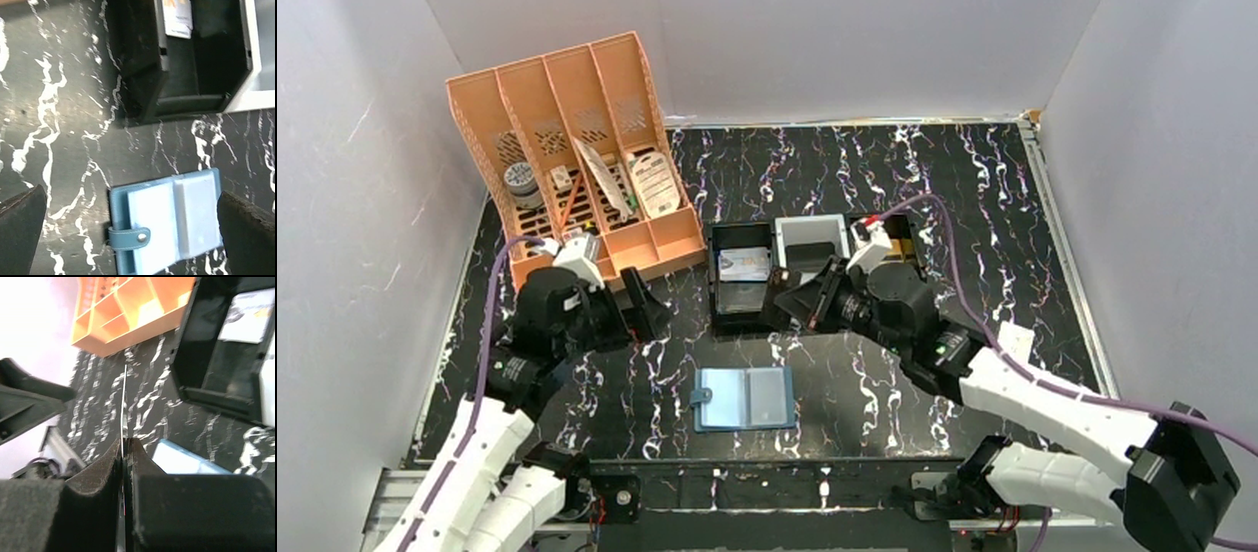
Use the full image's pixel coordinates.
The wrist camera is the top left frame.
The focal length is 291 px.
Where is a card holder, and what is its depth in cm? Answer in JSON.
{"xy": [172, 215], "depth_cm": 34.0}
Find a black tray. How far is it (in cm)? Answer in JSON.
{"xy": [139, 67], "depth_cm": 27.8}
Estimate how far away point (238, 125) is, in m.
0.41
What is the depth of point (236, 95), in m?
0.33
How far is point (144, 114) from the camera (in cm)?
28.6
